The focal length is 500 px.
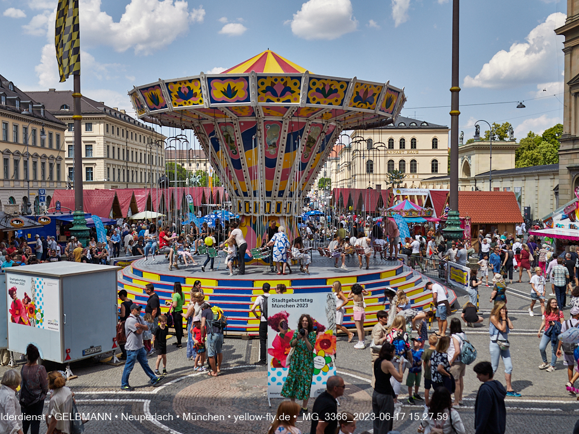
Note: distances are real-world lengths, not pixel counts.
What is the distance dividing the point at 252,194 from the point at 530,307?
29.4 feet

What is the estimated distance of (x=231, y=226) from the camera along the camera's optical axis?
17348 millimetres

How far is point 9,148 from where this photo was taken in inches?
1813

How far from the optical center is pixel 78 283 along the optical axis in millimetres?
8954

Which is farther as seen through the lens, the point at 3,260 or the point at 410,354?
the point at 3,260

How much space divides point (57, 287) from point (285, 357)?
4.30 meters

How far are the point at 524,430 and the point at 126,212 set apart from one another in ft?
94.5

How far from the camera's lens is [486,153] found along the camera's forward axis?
59337 mm

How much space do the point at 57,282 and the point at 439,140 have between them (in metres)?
75.0

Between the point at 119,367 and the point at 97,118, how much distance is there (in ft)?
197

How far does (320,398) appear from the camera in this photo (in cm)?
525

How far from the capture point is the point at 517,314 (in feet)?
46.9

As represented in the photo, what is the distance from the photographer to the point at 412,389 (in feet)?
27.3

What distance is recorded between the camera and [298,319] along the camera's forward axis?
25.5ft

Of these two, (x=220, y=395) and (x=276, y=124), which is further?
(x=276, y=124)

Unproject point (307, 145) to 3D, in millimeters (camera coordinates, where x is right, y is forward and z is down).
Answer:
(607, 16872, -2436)

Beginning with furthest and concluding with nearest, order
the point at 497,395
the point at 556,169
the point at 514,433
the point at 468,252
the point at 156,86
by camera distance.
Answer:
the point at 556,169
the point at 468,252
the point at 156,86
the point at 514,433
the point at 497,395

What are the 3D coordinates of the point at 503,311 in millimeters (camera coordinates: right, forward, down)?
(3362, 7986, 1493)

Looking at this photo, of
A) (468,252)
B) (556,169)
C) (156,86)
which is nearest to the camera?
(156,86)

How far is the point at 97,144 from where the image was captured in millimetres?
64002

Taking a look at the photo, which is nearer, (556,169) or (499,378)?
(499,378)

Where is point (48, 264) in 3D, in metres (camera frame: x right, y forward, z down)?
(-4.97, 10.05, 0.97)

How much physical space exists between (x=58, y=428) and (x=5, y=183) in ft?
154
